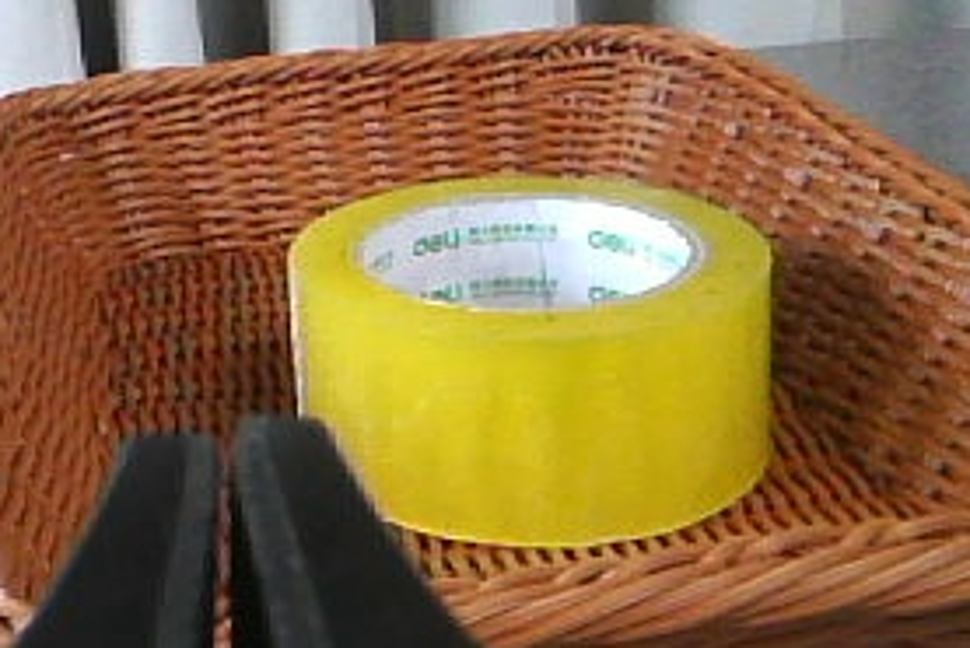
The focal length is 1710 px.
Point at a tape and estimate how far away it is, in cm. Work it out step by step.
Location: (537, 359)
Opposite edges: (299, 360), (768, 360)
Apparent size = 768 − 299 = 469 px
Physical size ≈ 10.3 cm
Depth = focal length × physical size / apparent size = 1710 × 10.3 / 469 = 37.6 cm
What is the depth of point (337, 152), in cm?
56.3
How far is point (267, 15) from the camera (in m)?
0.815
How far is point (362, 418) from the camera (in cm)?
37.7
